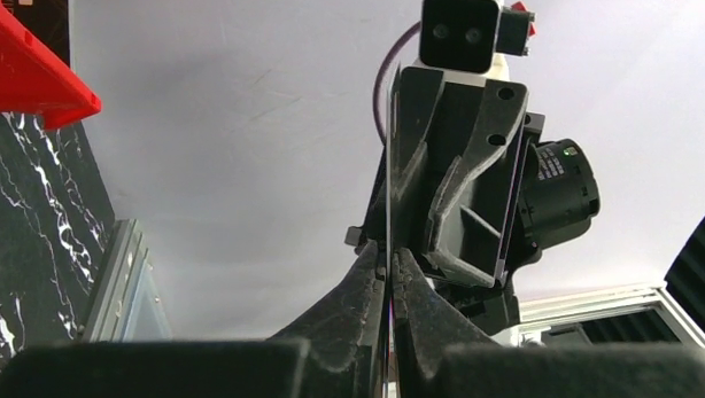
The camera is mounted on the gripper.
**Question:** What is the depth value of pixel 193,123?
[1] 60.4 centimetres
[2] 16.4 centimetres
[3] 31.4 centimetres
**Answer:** [1]

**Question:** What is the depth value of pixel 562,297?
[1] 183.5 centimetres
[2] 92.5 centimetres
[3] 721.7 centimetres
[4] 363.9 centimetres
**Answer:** [2]

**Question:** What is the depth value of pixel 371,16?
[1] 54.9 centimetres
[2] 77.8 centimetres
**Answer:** [1]

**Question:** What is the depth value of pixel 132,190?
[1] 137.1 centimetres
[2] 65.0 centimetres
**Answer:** [2]

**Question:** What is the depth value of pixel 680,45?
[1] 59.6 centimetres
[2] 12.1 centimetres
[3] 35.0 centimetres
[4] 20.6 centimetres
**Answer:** [1]

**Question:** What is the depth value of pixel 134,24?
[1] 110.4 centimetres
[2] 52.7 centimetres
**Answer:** [2]

